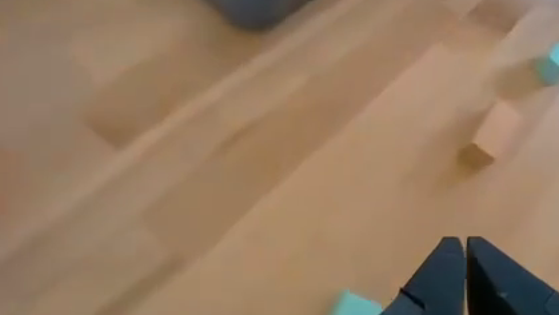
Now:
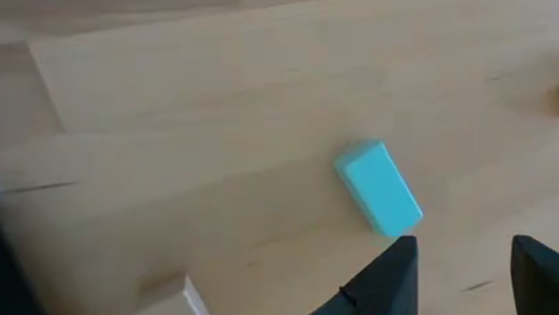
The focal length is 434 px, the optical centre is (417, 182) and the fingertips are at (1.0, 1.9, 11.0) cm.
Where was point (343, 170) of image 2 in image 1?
out of view
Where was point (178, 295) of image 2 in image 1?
out of view
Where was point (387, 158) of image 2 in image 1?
[357, 298]
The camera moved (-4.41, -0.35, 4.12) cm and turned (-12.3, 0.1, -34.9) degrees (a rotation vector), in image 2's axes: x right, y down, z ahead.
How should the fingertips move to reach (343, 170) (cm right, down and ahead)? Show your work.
Match in image 1: out of view, so can't triangulate
Estimated depth ≈ 27.4 cm
Right of the camera = (x - centre x) · depth / focal length = (343 - 417) · 27.4 / 434 = -4.7 cm
Down from the camera = (y - centre y) · depth / focal length = (170 - 182) · 27.4 / 434 = -0.8 cm
Offset = (right, down, depth) - fingertips = (-4.7, -0.8, 27.4) - (1.0, 1.9, 11.0) = (-5.7, -2.7, 16.4) cm
If I closed now, would that point be between the fingertips? no
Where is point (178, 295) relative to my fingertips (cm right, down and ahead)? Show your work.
Match in image 1: out of view, so can't triangulate
Estimated depth ≈ 24.5 cm
Right of the camera ≈ -13.7 cm
Down from the camera ≈ 6.5 cm
Offset = (right, down, depth) - fingertips = (-13.7, 6.5, 24.5) - (1.0, 1.9, 11.0) = (-14.7, 4.6, 13.5) cm
If I closed now, would that point be between the fingertips? no
